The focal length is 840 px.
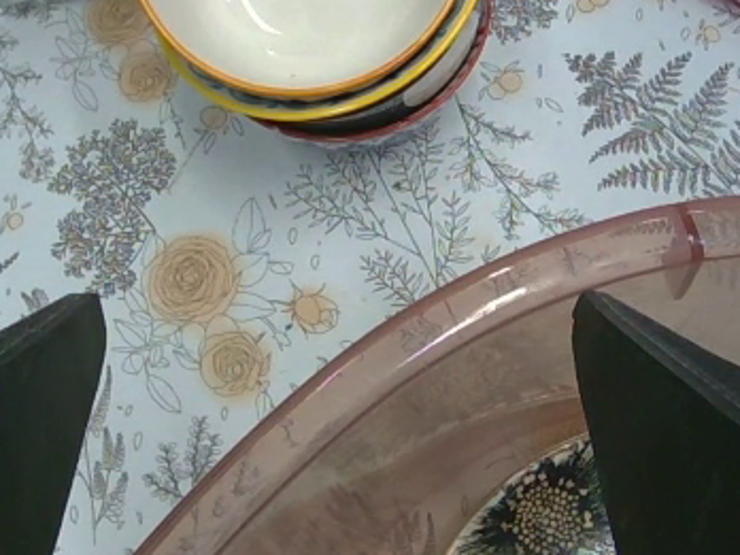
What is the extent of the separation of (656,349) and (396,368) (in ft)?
0.230

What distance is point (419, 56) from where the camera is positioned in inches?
10.44

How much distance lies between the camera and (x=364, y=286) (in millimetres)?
347

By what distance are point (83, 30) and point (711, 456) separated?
1.247 feet

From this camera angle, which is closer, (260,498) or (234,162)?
(260,498)

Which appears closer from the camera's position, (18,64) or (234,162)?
(234,162)

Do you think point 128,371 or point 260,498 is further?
point 128,371

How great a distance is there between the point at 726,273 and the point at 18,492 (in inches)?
5.73

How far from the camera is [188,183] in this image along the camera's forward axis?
1.213 ft

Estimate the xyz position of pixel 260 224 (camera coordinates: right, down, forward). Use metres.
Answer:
(-0.047, -0.023, 0.360)

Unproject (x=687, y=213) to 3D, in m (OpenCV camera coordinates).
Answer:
(0.067, -0.014, 0.178)

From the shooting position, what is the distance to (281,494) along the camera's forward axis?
0.577 feet

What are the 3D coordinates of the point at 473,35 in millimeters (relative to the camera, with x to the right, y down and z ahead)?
(37, -87, 295)

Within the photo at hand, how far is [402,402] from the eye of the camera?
183mm

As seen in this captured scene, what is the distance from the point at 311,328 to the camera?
0.345 meters

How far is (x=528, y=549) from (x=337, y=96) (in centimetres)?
16.6

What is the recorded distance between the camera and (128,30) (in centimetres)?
39.7

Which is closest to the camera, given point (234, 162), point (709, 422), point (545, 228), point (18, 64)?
point (709, 422)

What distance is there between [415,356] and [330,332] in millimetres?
169

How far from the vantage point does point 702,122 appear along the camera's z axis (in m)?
0.352

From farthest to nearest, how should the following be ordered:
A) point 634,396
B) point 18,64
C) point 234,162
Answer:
1. point 18,64
2. point 234,162
3. point 634,396

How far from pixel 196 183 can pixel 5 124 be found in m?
0.104

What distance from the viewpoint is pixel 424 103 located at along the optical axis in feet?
0.986
